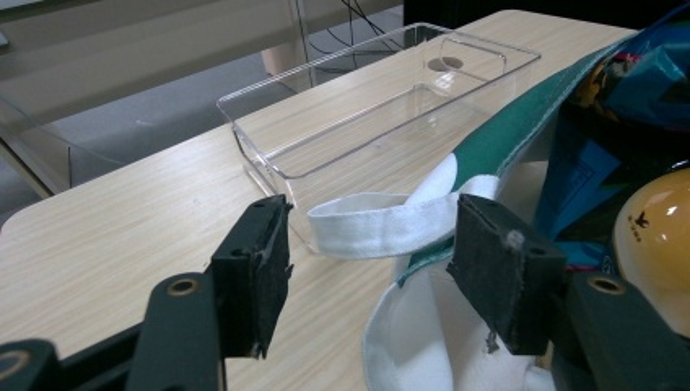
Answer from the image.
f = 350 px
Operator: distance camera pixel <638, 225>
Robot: 108 millimeters
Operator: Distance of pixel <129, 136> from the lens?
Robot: 1768 millimeters
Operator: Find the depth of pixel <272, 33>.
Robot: 1511 millimeters
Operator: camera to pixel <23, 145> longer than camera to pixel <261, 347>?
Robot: yes
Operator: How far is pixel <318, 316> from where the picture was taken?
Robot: 235 millimeters
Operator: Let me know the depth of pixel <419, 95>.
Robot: 440 millimeters
